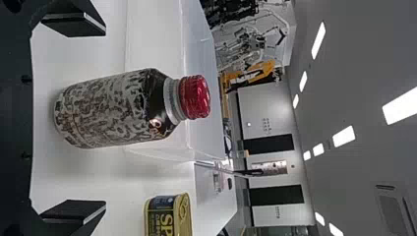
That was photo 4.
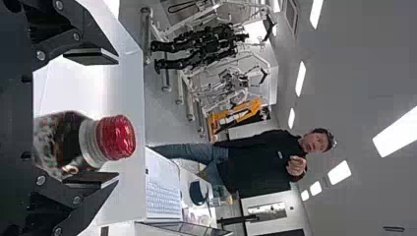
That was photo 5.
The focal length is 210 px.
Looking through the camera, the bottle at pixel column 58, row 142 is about 14.7 cm away.
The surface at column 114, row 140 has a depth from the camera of 15.0 cm.
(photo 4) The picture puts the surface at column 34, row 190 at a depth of 15.9 cm.
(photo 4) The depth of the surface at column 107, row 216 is 22.9 cm.
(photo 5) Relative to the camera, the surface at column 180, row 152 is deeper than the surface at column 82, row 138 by 166.6 cm.
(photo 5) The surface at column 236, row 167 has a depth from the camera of 167.5 cm.
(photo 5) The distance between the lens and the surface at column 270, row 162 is 163.5 cm.
